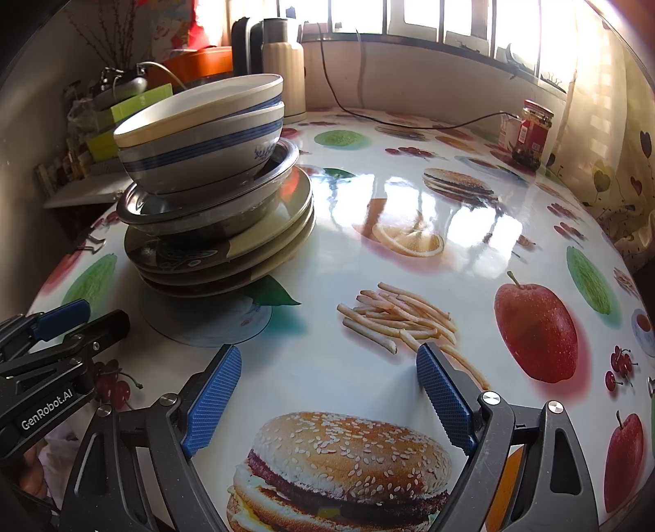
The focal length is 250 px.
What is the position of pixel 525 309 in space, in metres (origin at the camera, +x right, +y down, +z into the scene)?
(0.137, 0.021, 0.133)

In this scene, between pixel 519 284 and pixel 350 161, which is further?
pixel 350 161

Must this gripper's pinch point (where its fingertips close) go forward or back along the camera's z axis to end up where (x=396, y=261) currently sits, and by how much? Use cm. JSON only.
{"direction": "forward", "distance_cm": 3.5}

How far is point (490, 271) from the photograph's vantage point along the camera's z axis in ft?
0.51

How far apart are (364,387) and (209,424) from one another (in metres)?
0.07

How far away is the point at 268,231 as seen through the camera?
13.5 centimetres

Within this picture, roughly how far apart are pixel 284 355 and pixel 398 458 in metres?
0.07

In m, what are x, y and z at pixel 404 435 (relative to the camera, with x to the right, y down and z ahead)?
(0.034, 0.070, 0.092)

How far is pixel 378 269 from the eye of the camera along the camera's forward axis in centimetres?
15.9

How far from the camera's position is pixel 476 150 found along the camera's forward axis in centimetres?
35.7

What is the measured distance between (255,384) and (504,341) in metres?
0.14

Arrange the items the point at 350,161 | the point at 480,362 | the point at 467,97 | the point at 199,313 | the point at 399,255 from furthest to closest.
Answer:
1. the point at 467,97
2. the point at 350,161
3. the point at 399,255
4. the point at 199,313
5. the point at 480,362

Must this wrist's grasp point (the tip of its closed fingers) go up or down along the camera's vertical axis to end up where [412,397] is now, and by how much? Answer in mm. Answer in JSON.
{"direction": "down", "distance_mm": 20}

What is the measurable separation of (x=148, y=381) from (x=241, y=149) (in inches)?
5.30

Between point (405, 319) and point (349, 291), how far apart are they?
0.120ft

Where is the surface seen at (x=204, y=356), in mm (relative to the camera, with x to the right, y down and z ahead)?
(-66, 42, 119)

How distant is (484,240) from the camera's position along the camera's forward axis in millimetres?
180

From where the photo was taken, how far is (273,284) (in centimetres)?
15.2

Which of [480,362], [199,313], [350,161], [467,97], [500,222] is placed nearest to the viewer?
[480,362]

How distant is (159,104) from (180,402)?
0.20 metres

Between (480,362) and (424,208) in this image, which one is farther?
(424,208)

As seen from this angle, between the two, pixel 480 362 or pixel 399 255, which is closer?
pixel 480 362

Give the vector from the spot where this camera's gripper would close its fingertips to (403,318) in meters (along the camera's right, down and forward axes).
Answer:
(0.042, -0.014, 0.005)

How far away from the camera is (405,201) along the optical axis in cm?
21.5

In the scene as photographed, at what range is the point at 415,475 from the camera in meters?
0.08

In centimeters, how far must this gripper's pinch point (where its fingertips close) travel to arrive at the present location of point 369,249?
7.5

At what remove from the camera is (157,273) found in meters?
0.12
